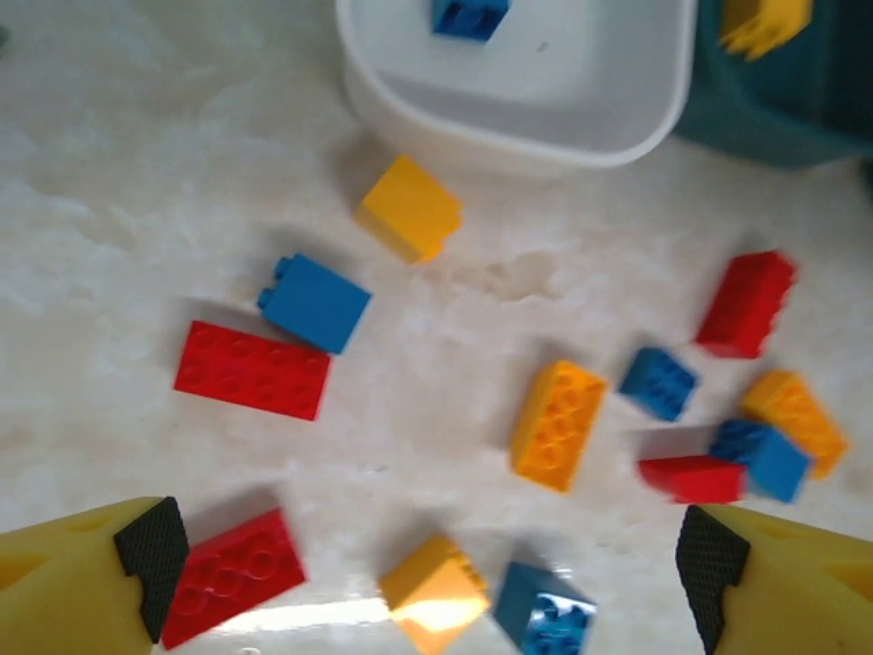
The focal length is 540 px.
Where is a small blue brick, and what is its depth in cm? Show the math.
Position in the image: (315, 302)
Edge pixels: (274, 282), (355, 327)
Size in pixels = √((355 − 274)² + (327 − 282)²) = 93 px
Actual size ≈ 4.0 cm
Depth = focal length × actual size / size in pixels = 540 × 4.0 / 93 = 23.2 cm
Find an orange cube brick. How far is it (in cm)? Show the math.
Position in the image: (409, 206)
Edge pixels: (375, 184), (445, 241)
Size in pixels = √((445 − 375)² + (241 − 184)²) = 90 px
Actual size ≈ 4.1 cm
Depth = focal length × actual size / size in pixels = 540 × 4.1 / 90 = 24.6 cm
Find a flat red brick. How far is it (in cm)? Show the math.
Position in the image: (253, 370)
Edge pixels: (182, 354), (324, 387)
Size in pixels = √((324 − 182)² + (387 − 354)²) = 146 px
Actual size ≈ 6.3 cm
Depth = focal length × actual size / size in pixels = 540 × 6.3 / 146 = 23.3 cm
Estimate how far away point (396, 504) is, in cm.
27.4
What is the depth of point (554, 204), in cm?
30.3
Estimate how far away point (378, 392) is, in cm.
27.3
